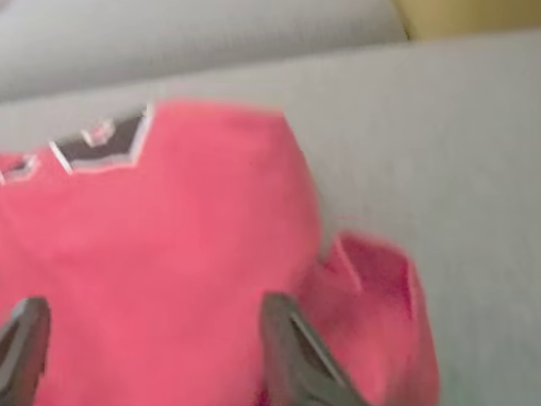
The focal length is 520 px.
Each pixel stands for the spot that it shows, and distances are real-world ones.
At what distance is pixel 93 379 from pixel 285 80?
0.268 m

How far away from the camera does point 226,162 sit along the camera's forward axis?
0.558ft

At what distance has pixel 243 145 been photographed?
0.560ft

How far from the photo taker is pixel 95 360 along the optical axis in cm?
13.9

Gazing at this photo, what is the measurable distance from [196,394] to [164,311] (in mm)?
28

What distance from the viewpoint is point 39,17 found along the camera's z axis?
0.654 m

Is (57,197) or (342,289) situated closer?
(342,289)

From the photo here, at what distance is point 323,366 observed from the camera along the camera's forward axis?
90 mm

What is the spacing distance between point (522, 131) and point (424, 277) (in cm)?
11.5

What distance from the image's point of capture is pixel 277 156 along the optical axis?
0.552ft

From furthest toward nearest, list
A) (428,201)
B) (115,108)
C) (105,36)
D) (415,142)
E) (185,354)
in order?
(105,36)
(115,108)
(415,142)
(428,201)
(185,354)

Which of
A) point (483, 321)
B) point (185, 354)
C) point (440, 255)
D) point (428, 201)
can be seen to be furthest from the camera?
point (428, 201)

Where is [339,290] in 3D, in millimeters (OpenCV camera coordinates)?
(18, 24, 149)

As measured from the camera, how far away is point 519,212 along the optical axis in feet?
0.761

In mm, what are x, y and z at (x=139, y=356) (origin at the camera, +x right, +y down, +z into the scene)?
(-36, 43, 139)

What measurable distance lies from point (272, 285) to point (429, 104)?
20.2 cm

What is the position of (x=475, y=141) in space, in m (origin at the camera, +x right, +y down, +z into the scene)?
(0.093, -0.027, 0.276)

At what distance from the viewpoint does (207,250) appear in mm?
154

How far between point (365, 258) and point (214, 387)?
0.198 ft

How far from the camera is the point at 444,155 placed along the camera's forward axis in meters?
0.268

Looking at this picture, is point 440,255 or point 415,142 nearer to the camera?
point 440,255

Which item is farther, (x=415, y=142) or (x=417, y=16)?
(x=417, y=16)

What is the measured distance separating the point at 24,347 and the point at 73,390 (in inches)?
2.20
